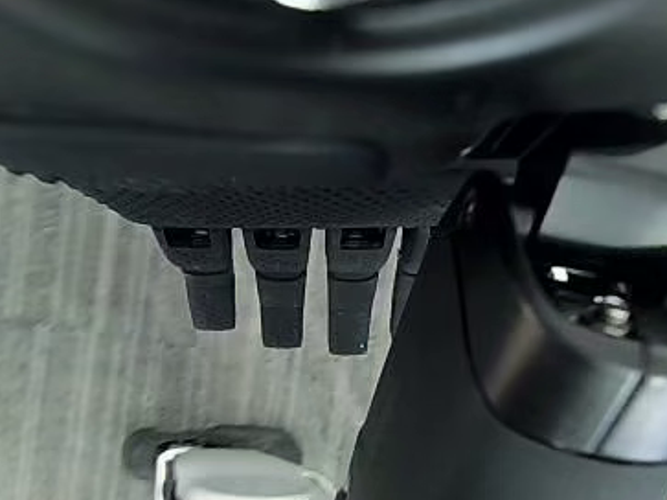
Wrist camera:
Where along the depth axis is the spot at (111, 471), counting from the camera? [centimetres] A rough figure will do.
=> about 54 centimetres
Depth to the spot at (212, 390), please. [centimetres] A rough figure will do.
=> about 56 centimetres
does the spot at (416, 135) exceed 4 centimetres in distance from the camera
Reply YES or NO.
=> YES
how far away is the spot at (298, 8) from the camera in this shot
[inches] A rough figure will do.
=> about 2 inches
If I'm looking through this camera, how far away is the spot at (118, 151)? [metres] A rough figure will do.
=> about 0.06 metres
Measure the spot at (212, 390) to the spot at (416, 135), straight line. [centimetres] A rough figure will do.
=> about 54 centimetres
